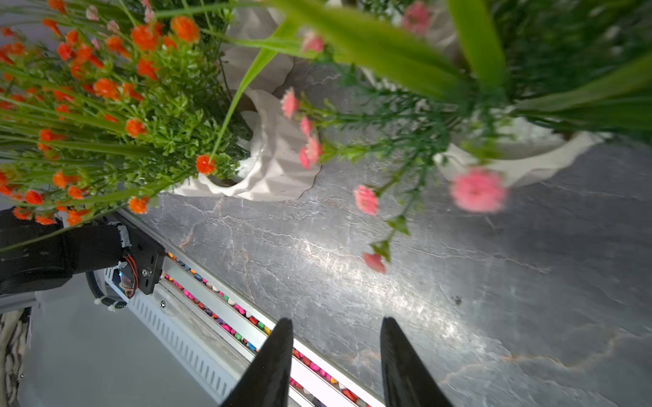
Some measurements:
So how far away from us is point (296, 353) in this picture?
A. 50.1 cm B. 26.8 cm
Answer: B.
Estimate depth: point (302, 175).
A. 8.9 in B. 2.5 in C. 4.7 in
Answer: A.
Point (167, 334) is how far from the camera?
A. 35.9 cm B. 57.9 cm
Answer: A.
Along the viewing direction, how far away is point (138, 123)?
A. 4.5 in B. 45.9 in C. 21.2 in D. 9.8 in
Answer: A.
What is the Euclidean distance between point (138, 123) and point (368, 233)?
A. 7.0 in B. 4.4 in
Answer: A.
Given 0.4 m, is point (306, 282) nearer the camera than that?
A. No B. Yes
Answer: B.
